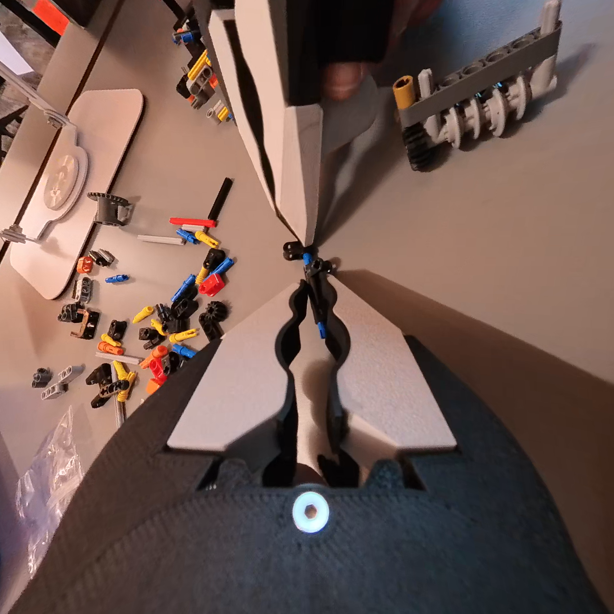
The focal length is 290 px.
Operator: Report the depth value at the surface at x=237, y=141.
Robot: Approximately 212 mm
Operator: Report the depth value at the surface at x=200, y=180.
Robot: Approximately 222 mm
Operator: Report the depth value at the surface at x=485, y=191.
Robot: Approximately 125 mm
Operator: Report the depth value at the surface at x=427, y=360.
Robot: Approximately 85 mm
